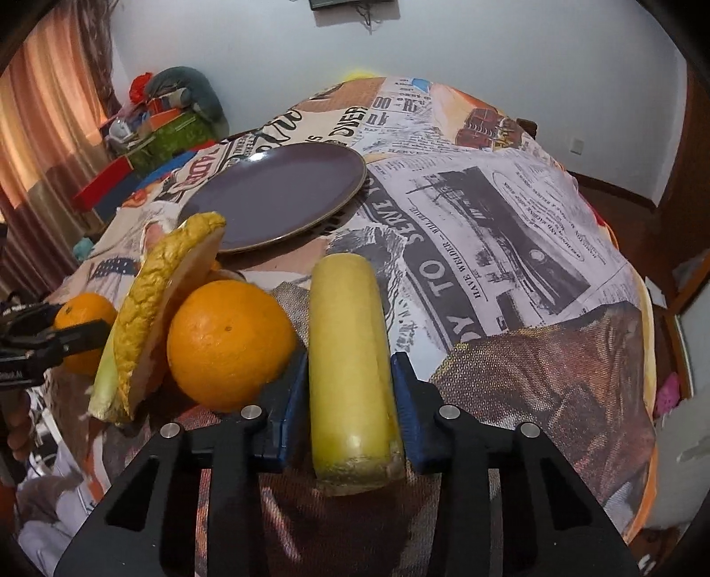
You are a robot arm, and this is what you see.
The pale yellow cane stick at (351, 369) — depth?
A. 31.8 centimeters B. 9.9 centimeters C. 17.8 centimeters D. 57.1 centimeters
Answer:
B
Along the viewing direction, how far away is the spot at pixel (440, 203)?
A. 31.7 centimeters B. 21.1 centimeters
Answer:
B
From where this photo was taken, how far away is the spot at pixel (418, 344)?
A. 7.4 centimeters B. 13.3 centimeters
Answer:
B
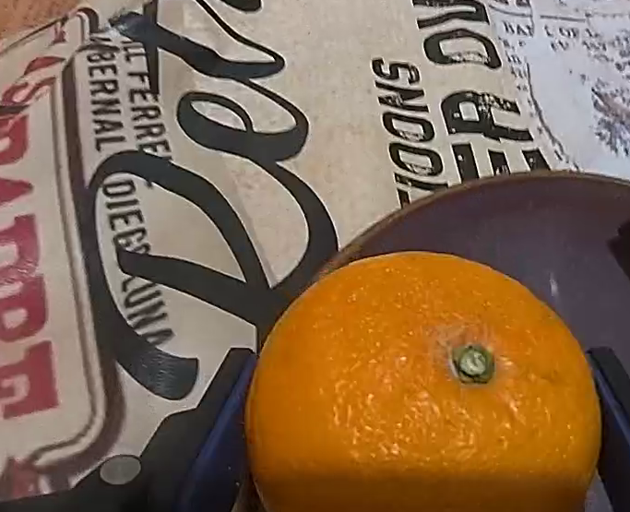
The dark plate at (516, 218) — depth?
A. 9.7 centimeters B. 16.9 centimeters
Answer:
B
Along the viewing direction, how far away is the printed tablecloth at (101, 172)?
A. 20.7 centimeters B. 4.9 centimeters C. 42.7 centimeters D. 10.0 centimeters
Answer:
A
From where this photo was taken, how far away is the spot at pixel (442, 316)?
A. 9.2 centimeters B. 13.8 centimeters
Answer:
A
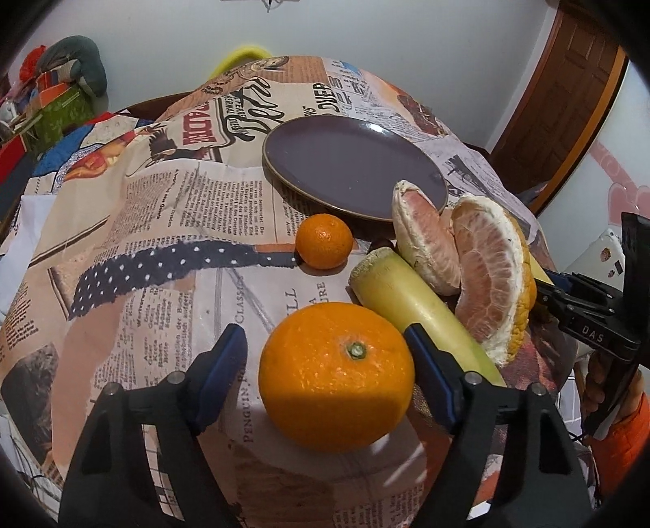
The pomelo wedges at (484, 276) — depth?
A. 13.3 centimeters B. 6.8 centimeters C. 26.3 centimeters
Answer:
A
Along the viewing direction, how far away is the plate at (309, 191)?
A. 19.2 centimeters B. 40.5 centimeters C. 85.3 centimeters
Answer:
A
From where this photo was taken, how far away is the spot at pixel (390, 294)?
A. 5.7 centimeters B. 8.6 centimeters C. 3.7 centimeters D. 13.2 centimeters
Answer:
D
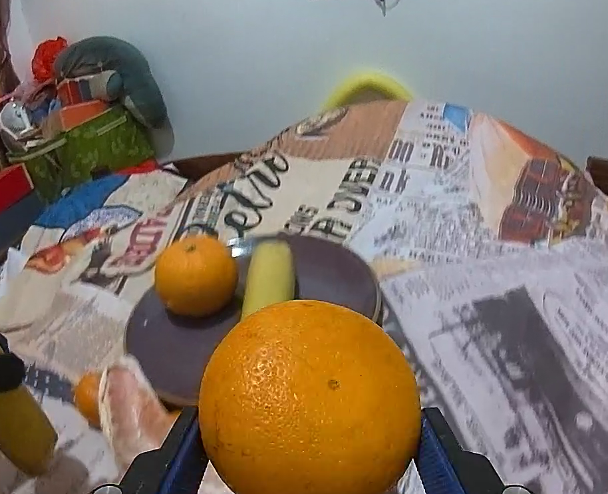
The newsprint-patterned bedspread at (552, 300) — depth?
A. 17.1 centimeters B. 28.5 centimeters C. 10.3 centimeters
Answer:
B
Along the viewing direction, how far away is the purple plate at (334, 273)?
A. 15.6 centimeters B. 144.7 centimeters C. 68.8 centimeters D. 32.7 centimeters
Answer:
D
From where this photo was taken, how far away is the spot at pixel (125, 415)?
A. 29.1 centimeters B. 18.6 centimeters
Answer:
B
